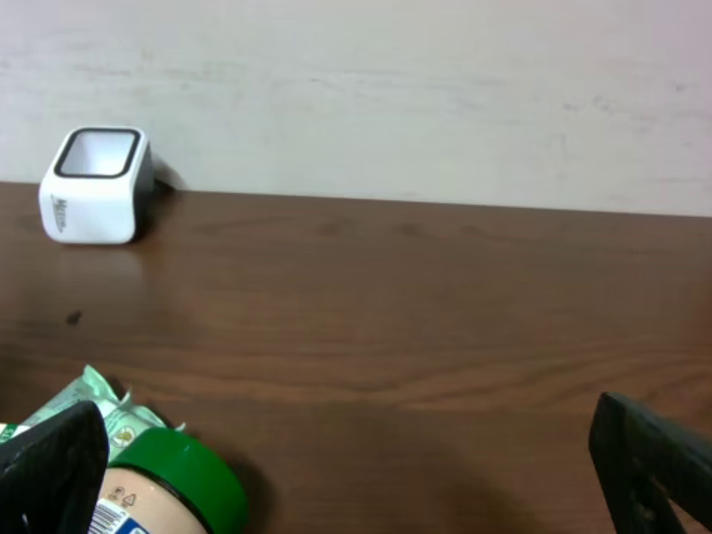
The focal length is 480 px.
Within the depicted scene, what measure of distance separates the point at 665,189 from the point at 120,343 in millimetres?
658

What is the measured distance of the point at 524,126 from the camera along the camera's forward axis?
58.5cm

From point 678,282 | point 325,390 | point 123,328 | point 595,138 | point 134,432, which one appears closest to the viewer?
point 134,432

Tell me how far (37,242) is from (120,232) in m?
0.088

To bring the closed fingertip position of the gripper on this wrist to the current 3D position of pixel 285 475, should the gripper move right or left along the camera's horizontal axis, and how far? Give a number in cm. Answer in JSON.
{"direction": "left", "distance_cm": 3.7}

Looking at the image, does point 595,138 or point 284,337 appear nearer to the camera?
point 284,337

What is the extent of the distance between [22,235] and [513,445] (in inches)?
19.69

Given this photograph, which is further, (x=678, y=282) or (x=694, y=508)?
(x=678, y=282)

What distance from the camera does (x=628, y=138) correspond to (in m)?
0.596

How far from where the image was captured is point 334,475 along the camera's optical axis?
27.7cm

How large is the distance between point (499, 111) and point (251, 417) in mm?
454

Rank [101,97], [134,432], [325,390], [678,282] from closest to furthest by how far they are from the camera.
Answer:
1. [134,432]
2. [325,390]
3. [678,282]
4. [101,97]

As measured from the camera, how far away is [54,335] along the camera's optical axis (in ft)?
1.172

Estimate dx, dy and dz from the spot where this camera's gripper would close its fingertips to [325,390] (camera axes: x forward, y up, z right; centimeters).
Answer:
(23.7, -5.1, -1.8)

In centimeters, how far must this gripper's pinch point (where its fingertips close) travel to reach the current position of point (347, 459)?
20.9

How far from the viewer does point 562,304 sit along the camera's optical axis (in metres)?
0.447

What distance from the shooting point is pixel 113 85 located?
545mm

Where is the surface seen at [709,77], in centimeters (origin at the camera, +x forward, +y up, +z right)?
(56.2, 21.8, 40.7)

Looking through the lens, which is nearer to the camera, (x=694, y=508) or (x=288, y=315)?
(x=694, y=508)

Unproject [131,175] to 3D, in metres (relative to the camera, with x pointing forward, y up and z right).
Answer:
(0.464, 0.090, -0.221)

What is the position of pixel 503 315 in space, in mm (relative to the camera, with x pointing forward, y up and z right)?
(426, -42, 129)

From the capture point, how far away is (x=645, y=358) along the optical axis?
15.38 inches

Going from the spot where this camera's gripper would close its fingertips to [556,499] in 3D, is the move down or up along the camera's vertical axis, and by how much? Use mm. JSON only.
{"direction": "down", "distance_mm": 97}

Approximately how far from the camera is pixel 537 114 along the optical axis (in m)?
0.578

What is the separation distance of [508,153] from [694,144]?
230 mm

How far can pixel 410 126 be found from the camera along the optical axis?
1.904ft

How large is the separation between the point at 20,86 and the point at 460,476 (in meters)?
0.620
